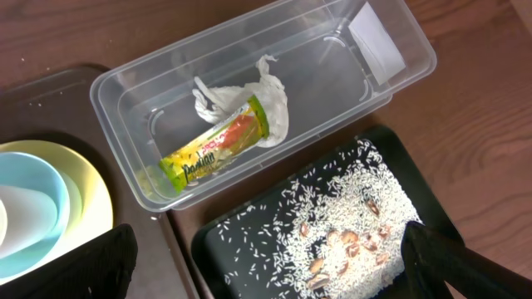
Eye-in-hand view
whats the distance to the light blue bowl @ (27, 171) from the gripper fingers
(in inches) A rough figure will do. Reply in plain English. The light blue bowl @ (27, 171) lies roughly 11 in from the fingertips.
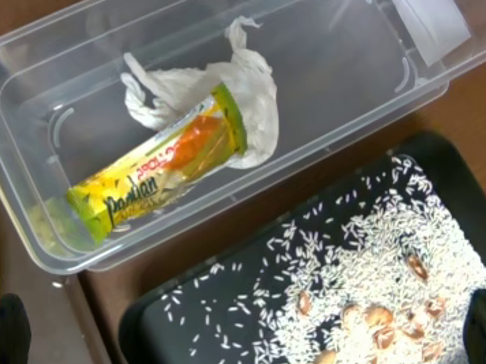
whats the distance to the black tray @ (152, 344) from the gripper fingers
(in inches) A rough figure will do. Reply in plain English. The black tray @ (152, 344) lies roughly 10 in from the fingertips.
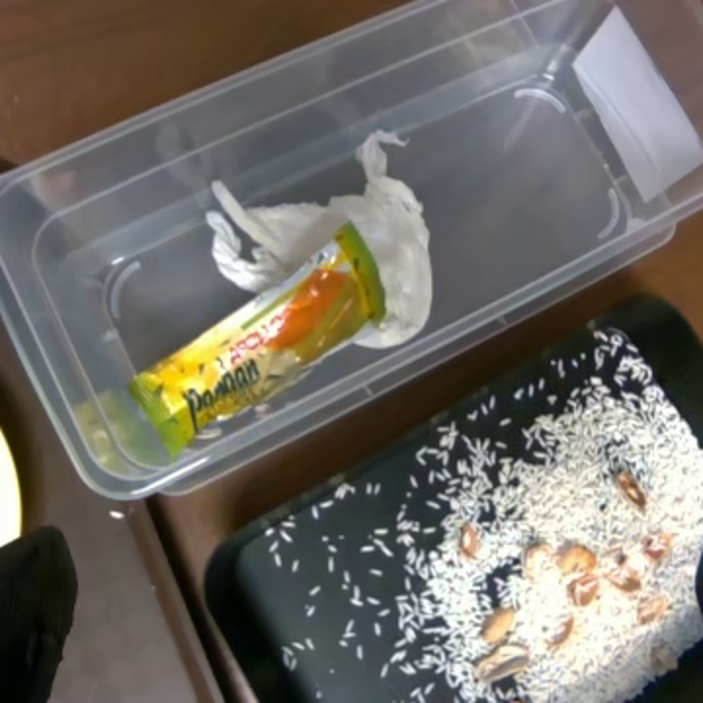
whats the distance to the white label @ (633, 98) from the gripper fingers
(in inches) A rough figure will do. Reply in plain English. The white label @ (633, 98) lies roughly 13 in from the fingertips.
